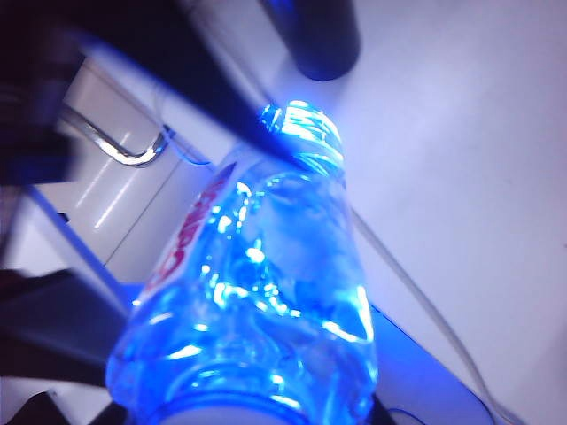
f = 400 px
(1) what's the gap in depth from the surface at (553,120) to the surface at (157,109)
Use millimeters. Return JSON.
Solution: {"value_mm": 98}
(2) How far is the surface at (123,188) beyond the surface at (319,96) as seen from the camera (millimeters)? Return JSON.
Solution: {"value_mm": 872}
(3) the depth at the surface at (86,152) (millimeters)? Return JSON.
Solution: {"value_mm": 1304}
(4) What depth does the camera see the surface at (489,289) at (millimeters)? Return JSON.
Solution: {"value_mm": 333}
